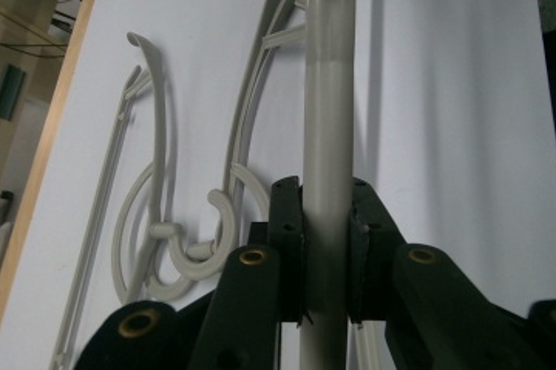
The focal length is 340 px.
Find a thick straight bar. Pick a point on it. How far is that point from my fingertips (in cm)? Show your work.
Where the fingertips would meet: pixel (313, 203), depth ≈ 11.2 cm
Thick straight bar: pixel (328, 154), depth ≈ 8.7 cm
Forward = object depth − fingertip depth = 8.7 − 11.2 = -2.5 cm
Right of the fingertips ≈ 0.1 cm
Down from the fingertips ≈ -1.4 cm
Straight-line distance = √(forward² + right² + down²) = √((-2.5)² + 0.1² + (-1.4)²) = 2.9 cm
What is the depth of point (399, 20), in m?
0.217
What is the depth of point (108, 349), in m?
0.052
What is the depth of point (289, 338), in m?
0.198
